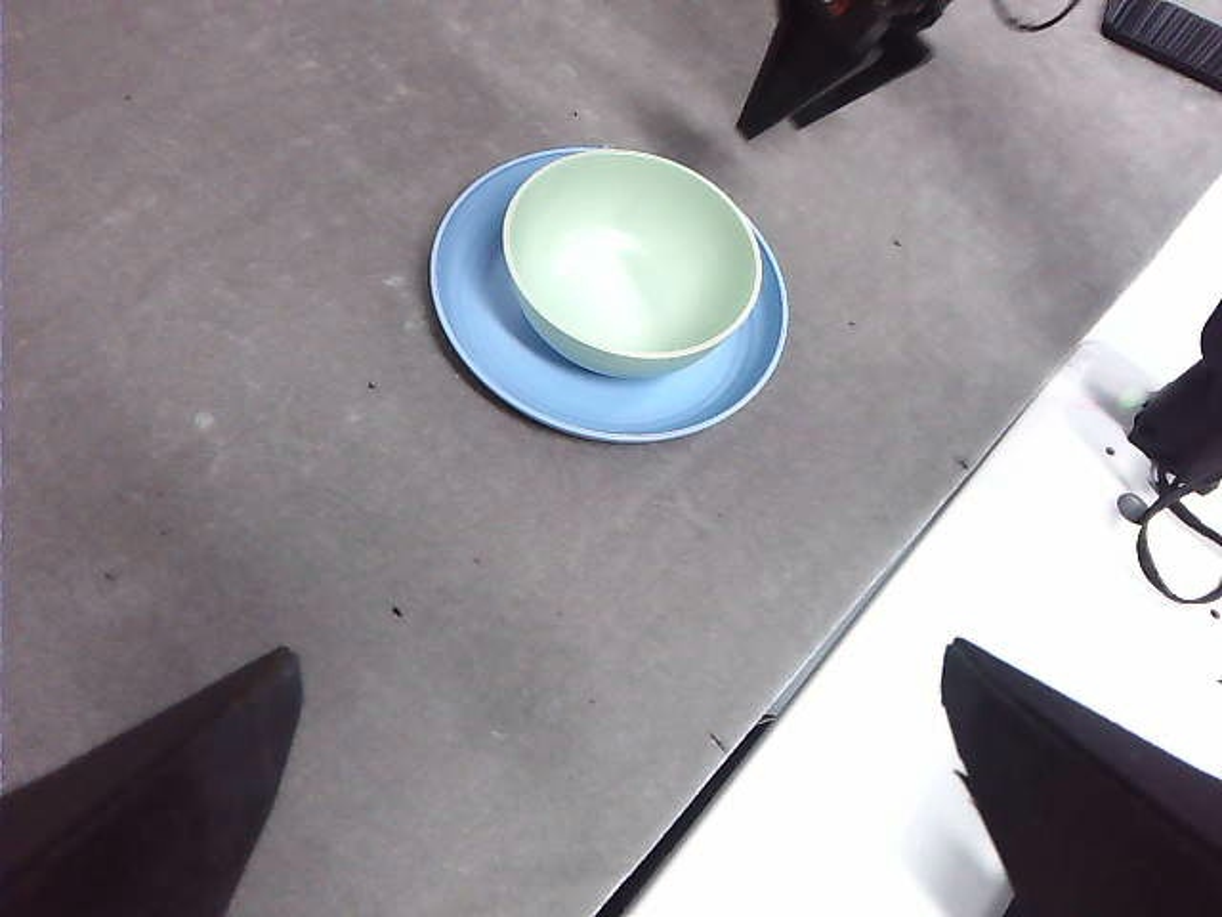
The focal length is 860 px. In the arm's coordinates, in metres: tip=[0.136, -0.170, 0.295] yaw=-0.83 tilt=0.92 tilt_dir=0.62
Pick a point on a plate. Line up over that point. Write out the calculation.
Plate: at (478, 287)
Where the gripper would land: (529, 882)
Offset right in the picture ≈ -0.045 m
Offset up in the picture ≈ 0.289 m
Picture right, in the arm's axes = (cos(yaw), sin(yaw)) = (cos(-0.83), sin(-0.83)) = (0.675, -0.738)
Picture up, in the arm's axes = (-sin(yaw), cos(yaw)) = (0.738, 0.675)
Move = offset right × picture right + offset up × picture up = -0.045 × (0.675, -0.738) + 0.289 × (0.738, 0.675) = (0.183, 0.228) m
New position = tip + move = (0.136, -0.170) + (0.183, 0.228) = (0.319, 0.058) m
Distance to move = √(0.183² + 0.228²) = 0.292 m
Lined up to begin with (within 0.02 m)? 0.292 ≥ 0.02, so no
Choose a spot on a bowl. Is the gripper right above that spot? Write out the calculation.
Bowl: at (631, 258)
Where the gripper would land: (529, 882)
Offset right in the picture ≈ 0.039 m
Offset up in the picture ≈ 0.320 m
Picture right, in the arm's axes = (cos(yaw), sin(yaw)) = (cos(-0.83), sin(-0.83)) = (0.675, -0.738)
Picture up, in the arm's axes = (-sin(yaw), cos(yaw)) = (0.738, 0.675)
Move = offset right × picture right + offset up × picture up = 0.039 × (0.675, -0.738) + 0.320 × (0.738, 0.675) = (0.262, 0.187) m
New position = tip + move = (0.136, -0.170) + (0.262, 0.187) = (0.398, 0.017) m
Distance to move = √(0.262² + 0.187²) = 0.322 m
Lined up (within 0.02 m)? 0.322 ≥ 0.02, so no
